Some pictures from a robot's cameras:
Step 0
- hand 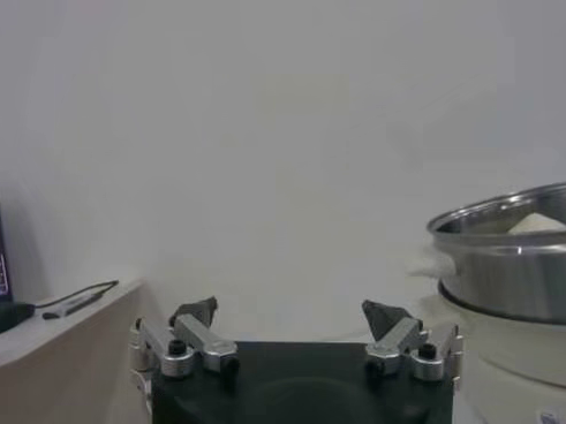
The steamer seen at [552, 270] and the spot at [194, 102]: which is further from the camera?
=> spot at [194, 102]
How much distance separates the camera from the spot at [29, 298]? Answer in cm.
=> 76
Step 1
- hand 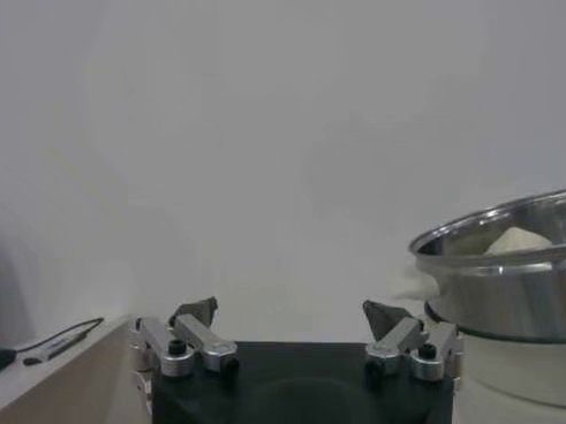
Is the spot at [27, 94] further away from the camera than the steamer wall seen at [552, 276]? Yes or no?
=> yes
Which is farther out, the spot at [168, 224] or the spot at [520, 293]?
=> spot at [168, 224]
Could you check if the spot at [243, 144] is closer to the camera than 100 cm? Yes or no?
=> yes
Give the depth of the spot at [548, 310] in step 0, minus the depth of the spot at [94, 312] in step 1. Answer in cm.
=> -43
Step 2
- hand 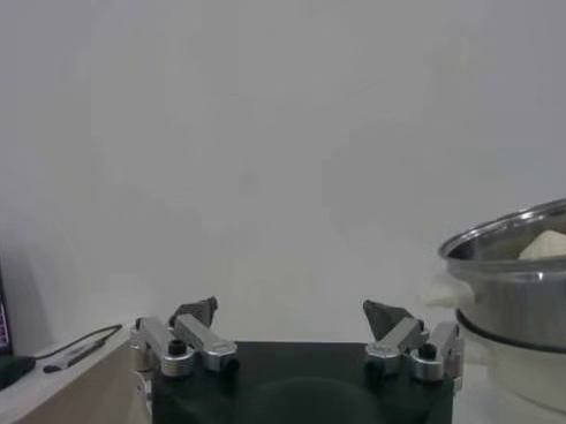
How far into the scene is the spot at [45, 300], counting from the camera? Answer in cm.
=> 73
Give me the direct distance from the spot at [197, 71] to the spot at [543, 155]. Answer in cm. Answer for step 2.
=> 63
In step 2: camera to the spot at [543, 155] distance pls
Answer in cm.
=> 66
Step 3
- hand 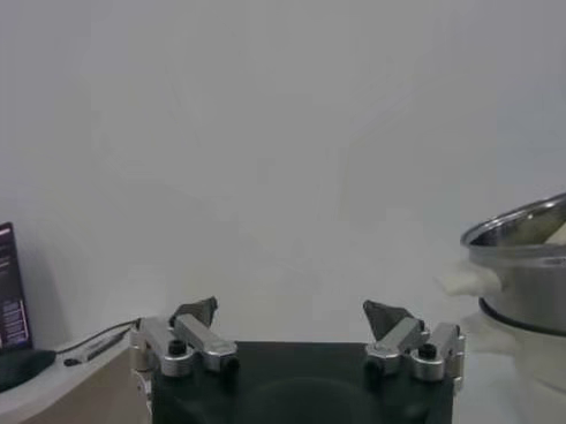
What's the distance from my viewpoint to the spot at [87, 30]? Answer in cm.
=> 75
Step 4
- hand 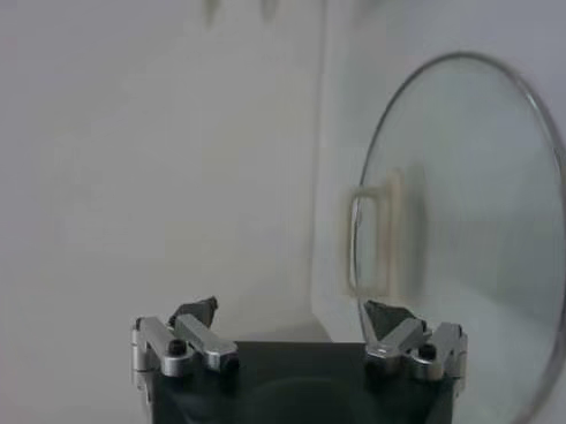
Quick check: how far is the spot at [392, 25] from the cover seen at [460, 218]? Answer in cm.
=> 21
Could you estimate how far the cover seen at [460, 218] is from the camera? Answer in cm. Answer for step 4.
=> 29
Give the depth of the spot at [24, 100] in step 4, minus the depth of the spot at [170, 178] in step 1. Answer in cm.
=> -13
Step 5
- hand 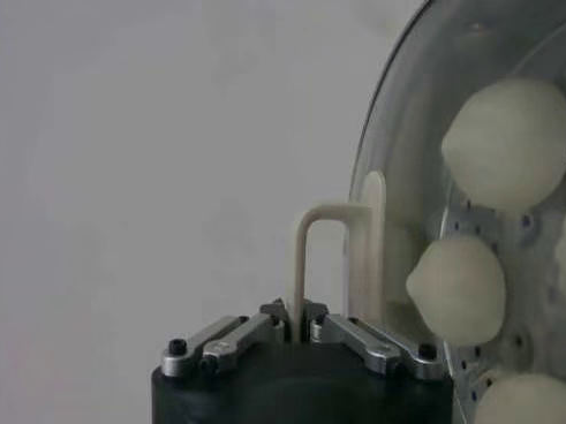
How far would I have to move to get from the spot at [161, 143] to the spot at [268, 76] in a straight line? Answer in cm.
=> 17
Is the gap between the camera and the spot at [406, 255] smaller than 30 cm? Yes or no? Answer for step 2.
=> no
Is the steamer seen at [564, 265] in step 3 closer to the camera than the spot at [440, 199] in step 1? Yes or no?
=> yes
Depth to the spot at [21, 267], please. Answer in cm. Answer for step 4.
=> 60
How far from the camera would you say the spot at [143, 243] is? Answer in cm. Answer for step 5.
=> 47
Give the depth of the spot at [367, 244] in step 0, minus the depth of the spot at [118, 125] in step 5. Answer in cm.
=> 20
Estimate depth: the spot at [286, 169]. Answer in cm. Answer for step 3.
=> 69
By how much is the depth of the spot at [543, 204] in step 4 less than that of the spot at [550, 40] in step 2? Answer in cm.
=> 44
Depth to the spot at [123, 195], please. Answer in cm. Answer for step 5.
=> 48
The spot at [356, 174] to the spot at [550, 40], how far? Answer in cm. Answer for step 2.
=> 40
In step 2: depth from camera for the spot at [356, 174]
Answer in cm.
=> 68
